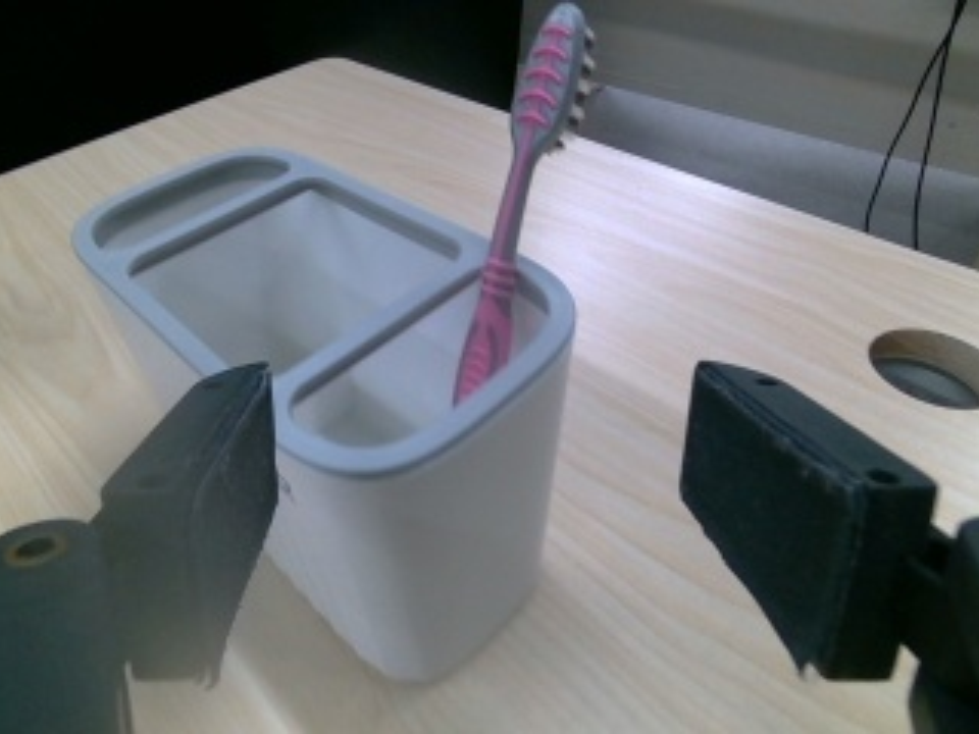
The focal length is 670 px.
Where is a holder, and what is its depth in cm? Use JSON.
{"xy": [417, 506], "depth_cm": 13.3}
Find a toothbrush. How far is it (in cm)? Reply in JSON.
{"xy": [515, 215], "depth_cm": 15.3}
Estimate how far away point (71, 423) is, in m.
0.301
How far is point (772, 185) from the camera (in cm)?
162.2
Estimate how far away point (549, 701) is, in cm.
19.6
